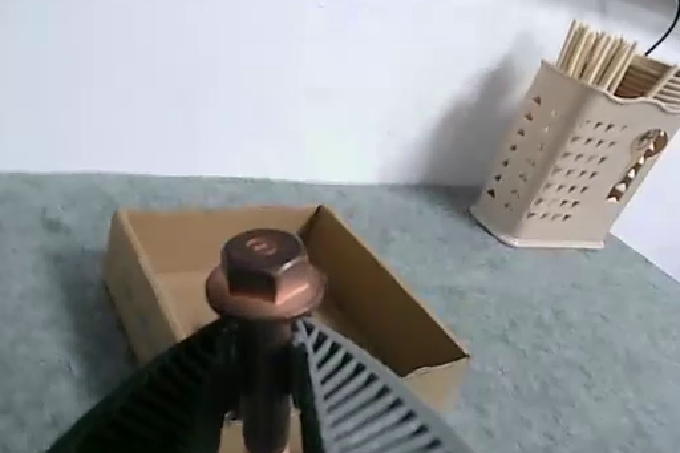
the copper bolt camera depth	11.1 cm.
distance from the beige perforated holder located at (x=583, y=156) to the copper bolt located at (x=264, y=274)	50.7 cm.
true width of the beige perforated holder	13.7 cm.
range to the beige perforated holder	53.4 cm.
